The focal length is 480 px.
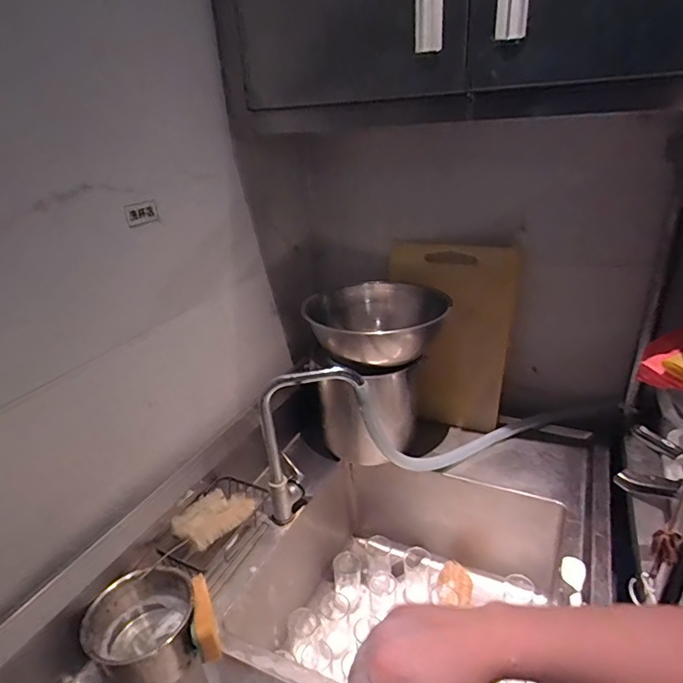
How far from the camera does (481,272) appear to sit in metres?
1.223

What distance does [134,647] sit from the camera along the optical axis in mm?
741

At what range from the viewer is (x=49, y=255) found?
696 mm

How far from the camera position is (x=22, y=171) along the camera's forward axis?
650 mm

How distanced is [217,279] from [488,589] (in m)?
0.946

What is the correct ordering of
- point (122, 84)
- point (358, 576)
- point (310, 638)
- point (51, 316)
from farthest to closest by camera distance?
point (358, 576), point (310, 638), point (122, 84), point (51, 316)

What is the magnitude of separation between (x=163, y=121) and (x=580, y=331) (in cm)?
106.0

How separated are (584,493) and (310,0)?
1135mm

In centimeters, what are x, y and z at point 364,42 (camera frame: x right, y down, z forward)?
(4.3, -55.3, 90.9)

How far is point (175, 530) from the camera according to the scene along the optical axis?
858mm

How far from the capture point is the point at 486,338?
4.176ft

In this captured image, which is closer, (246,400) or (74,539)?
(74,539)

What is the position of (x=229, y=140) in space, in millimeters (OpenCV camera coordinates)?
(-234, -422, 1025)

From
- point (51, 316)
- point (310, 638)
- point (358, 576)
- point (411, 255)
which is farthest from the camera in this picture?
point (411, 255)

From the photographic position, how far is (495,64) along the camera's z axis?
786mm

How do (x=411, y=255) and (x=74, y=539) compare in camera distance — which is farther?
(x=411, y=255)

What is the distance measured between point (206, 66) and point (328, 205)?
51.4 cm

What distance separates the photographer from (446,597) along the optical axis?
1.053 metres

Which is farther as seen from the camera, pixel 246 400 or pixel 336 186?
pixel 336 186

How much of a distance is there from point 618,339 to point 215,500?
1.031m

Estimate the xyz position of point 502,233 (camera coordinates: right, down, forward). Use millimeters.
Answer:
(408, -275, 1233)

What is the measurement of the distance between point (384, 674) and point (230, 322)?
0.840 meters

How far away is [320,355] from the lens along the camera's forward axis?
1144 mm
